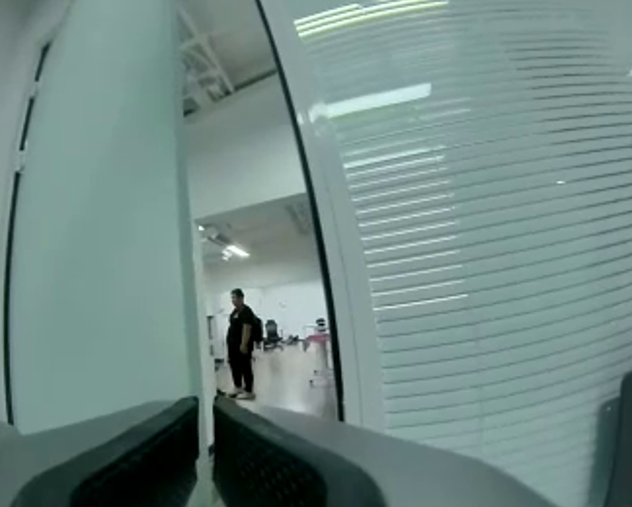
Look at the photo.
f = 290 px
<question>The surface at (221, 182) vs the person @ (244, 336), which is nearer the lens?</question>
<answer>the surface at (221, 182)</answer>
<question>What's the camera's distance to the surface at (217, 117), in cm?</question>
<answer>approximately 264.5cm</answer>
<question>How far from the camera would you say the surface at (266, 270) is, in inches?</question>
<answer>approximately 172.0in</answer>
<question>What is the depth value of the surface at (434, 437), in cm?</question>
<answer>approximately 42.3cm</answer>
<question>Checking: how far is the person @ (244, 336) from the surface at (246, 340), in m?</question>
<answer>approximately 0.060m</answer>
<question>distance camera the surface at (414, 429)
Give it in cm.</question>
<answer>approximately 42.6cm</answer>
